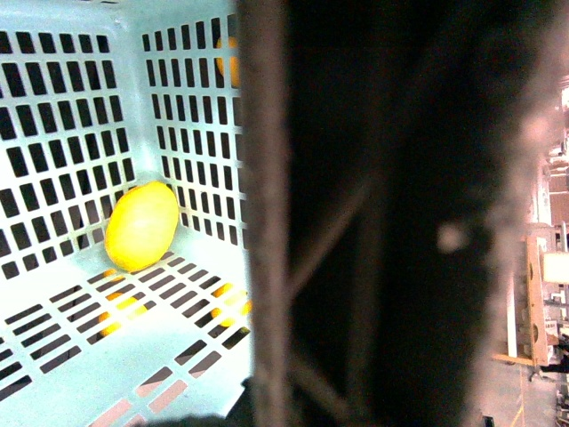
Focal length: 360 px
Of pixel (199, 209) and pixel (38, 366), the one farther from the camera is pixel (199, 209).
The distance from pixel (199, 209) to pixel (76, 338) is 13.5 cm.
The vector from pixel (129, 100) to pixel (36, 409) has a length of 23.2 cm.
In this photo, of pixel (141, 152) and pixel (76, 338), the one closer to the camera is pixel (76, 338).
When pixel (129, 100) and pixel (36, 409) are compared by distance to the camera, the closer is pixel (36, 409).
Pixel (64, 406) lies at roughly 20.8 cm from the camera.
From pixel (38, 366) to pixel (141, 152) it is 18.5 cm.
